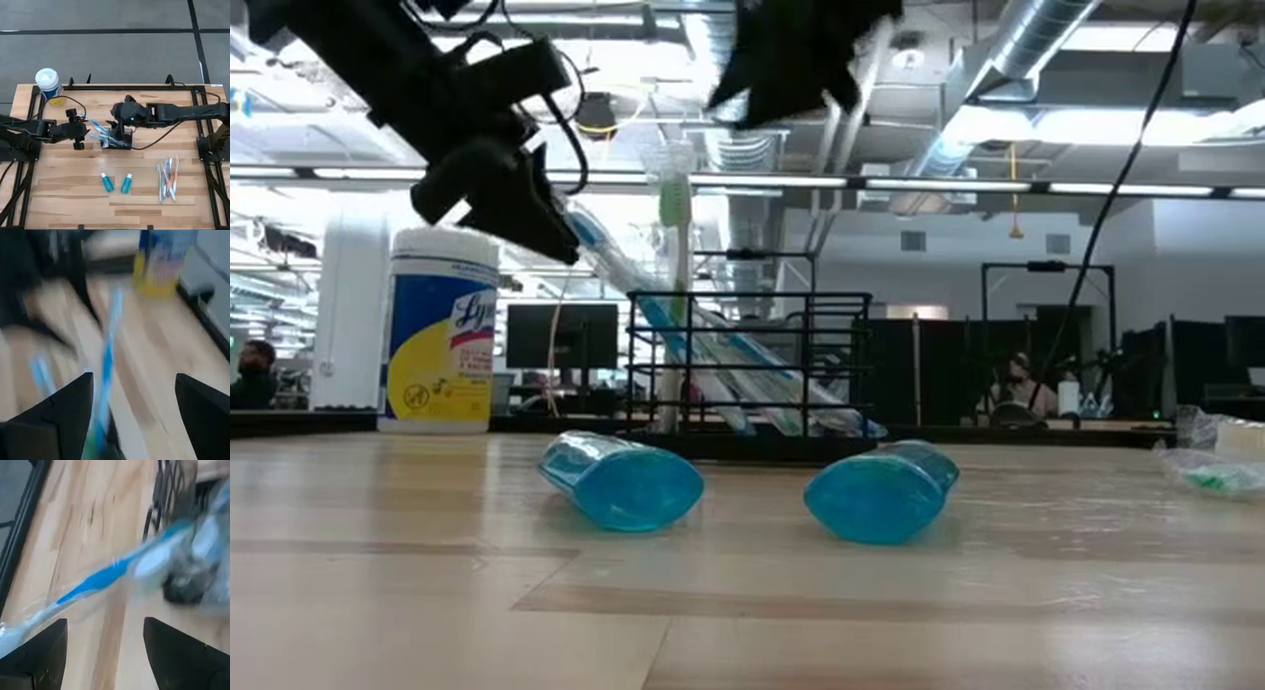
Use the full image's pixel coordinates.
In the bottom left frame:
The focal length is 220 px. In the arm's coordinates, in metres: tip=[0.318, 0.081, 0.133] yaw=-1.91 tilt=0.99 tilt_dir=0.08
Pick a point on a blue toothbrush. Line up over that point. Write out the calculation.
Blue toothbrush: pixel (93, 586)
Where the gripper would land: (176, 667)
Error right in the image ~ -0.012 m
Error up in the image ~ 0.028 m
Image right, in the arm's axes = (cos(yaw), sin(yaw)) = (cos(-1.91), sin(-1.91)) = (-0.333, -0.943)
Image up, in the arm's axes = (-sin(yaw), cos(yaw)) = (0.943, -0.333)
Move = error right * image right + error up * image up = -0.012 * (-0.333, -0.943) + 0.028 * (0.943, -0.333) = (0.030, 0.002) m
Target = tip + move = (0.318, 0.081) + (0.030, 0.002) = (0.348, 0.083) m
Distance to move = sqrt(0.030**2 + 0.002**2) = 0.030 m
Already lined up (within 0.02 m)? 0.030 >= 0.02, so no
